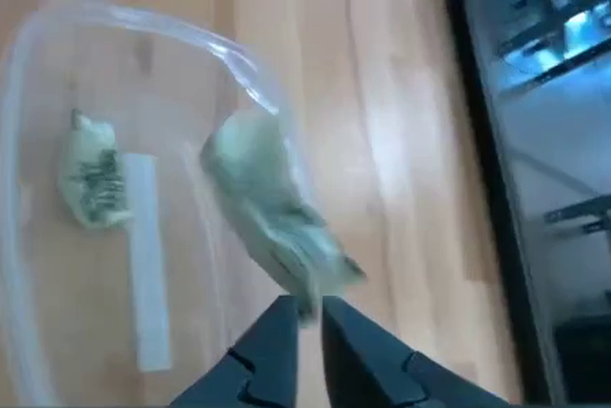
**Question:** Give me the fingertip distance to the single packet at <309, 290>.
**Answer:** 0.8 centimeters

